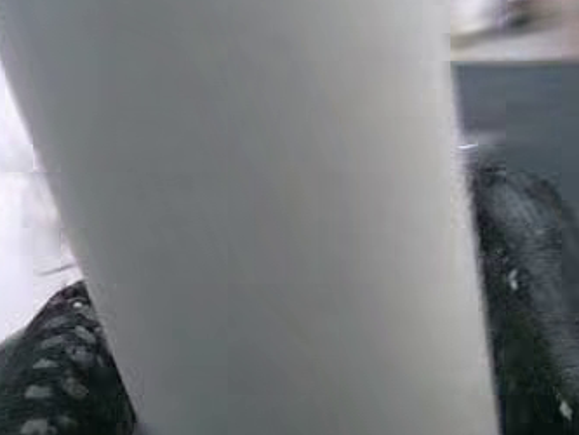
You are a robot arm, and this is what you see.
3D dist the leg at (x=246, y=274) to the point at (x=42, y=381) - 2.8 cm.
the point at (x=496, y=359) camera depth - 6.6 cm.
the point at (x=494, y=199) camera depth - 7.2 cm.
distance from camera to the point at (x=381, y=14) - 5.6 cm.
